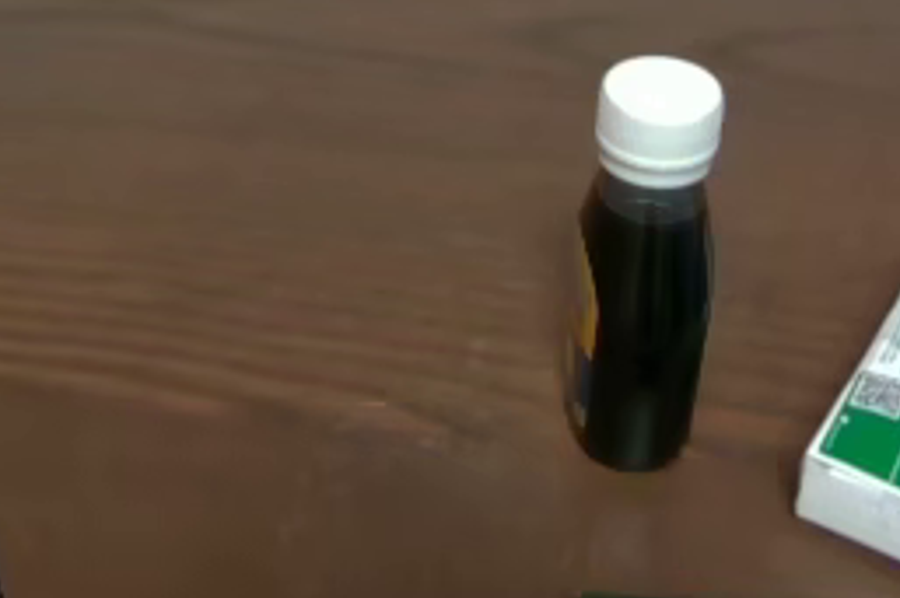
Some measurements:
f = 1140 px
Is the white cap at (656,96) too wide to go between the gripper's fingers at their full opening of 4 centimeters?
(A) No
(B) Yes
A

Which way should someone move the white cap at (656,96) so it appears centred left-to-right in the photo, with the camera unchanged?
(A) left
(B) right
A

